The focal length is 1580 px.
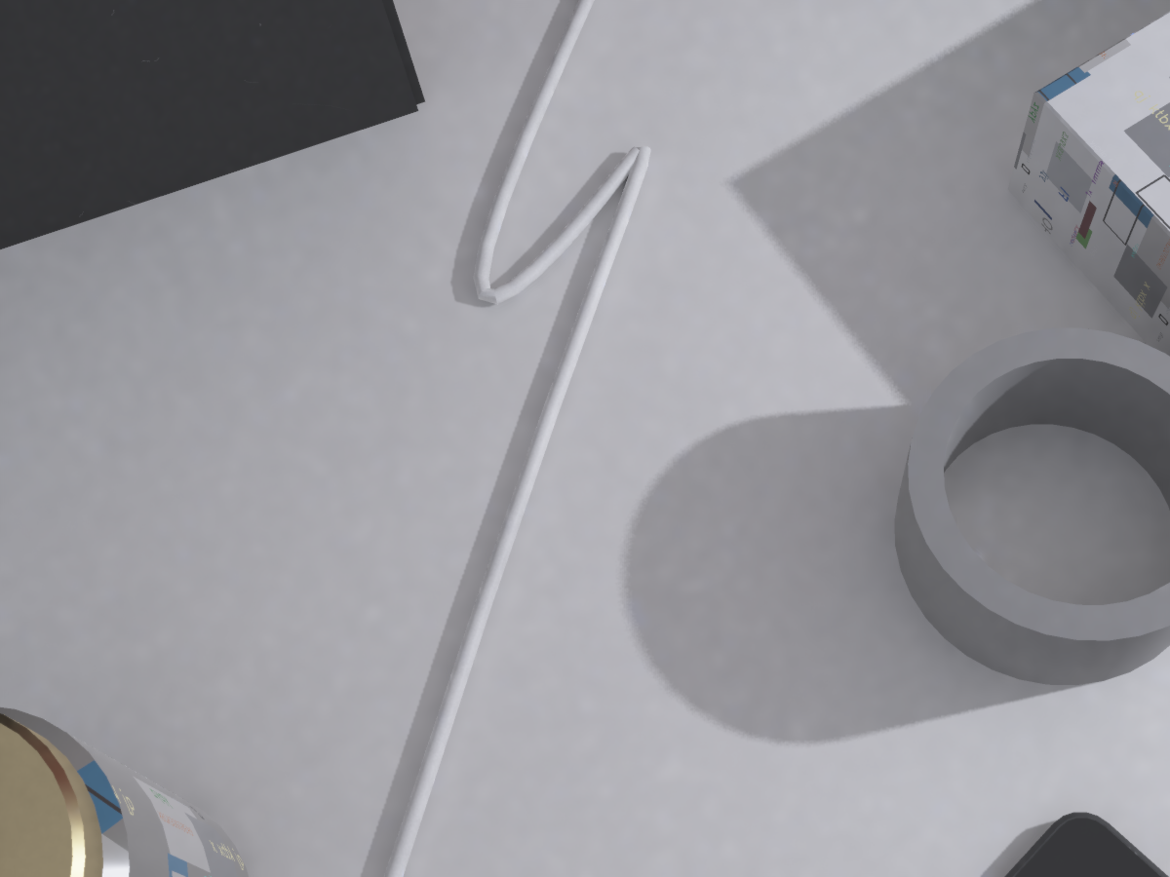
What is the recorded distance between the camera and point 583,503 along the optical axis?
20.24 inches

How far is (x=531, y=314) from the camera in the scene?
0.54 metres

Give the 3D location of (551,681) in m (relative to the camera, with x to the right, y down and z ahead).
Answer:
(-0.010, 0.076, 0.491)

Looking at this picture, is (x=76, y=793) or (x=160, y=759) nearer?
(x=76, y=793)

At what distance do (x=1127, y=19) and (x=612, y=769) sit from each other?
0.33 m

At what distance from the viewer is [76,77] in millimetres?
511

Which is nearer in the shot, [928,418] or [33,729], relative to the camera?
[33,729]

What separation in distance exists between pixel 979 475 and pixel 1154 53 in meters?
0.14

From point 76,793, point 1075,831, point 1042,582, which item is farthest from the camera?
point 1042,582

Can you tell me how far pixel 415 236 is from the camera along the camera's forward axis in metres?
0.56

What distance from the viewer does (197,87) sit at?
0.53 meters

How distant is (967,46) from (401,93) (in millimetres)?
205

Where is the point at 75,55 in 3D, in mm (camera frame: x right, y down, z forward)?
(-162, -122, 502)

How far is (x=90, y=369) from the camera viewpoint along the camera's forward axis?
0.55 meters

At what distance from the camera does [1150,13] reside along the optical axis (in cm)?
56.8

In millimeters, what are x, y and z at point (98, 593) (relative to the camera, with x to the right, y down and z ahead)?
(-159, 51, 518)

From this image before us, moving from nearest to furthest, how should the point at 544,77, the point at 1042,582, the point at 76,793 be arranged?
the point at 76,793, the point at 1042,582, the point at 544,77

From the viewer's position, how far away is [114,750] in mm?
496

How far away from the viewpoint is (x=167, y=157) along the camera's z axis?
1.837 ft

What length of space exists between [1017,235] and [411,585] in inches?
9.27

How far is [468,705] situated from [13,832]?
0.16m

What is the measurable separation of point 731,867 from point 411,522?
0.492ft
